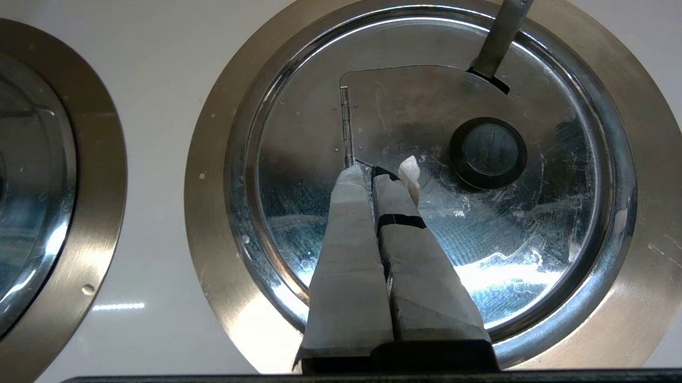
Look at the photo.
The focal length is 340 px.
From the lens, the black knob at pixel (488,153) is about 7.4 in away.
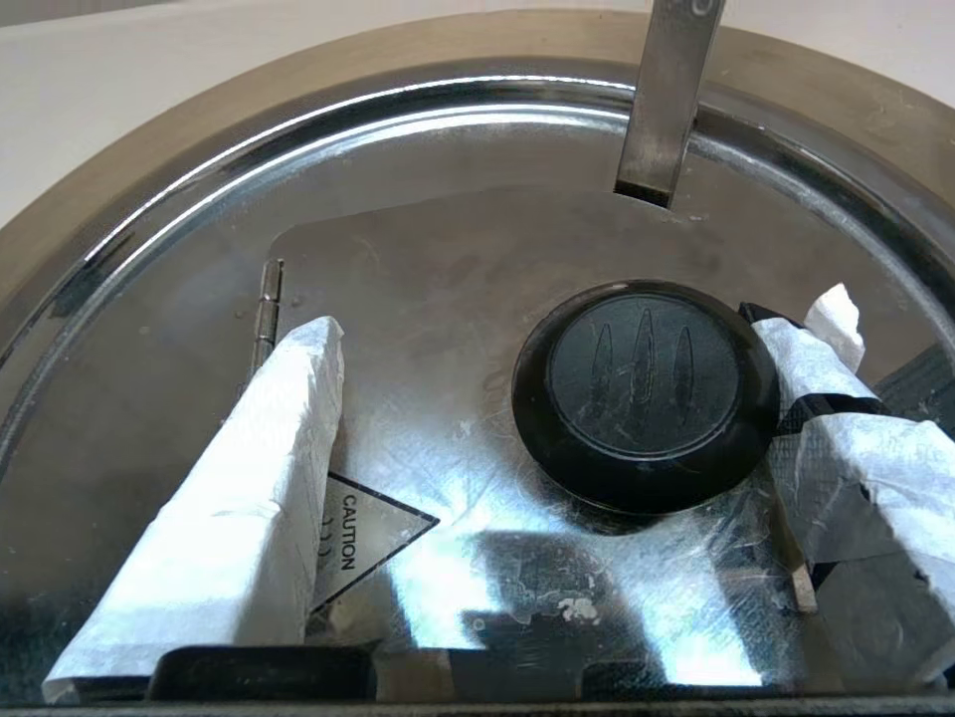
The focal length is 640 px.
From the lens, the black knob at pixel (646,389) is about 3.8 in away.
